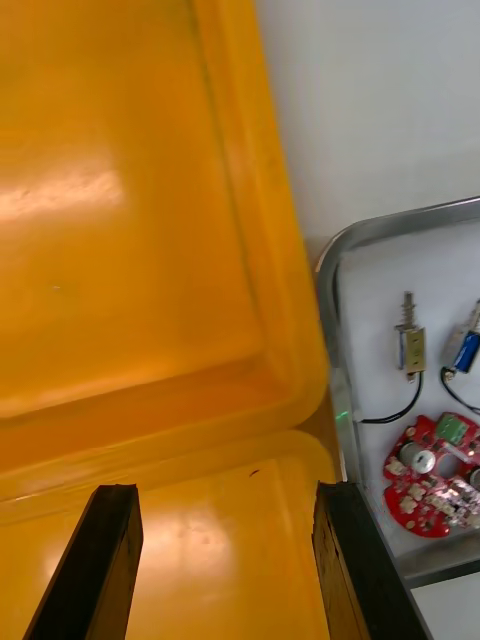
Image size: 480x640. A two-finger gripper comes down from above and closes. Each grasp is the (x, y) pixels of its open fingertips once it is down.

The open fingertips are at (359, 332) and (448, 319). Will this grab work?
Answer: Yes

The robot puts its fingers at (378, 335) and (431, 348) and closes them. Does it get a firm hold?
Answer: Yes

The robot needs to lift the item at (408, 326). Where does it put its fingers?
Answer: [[379, 346], [430, 340]]

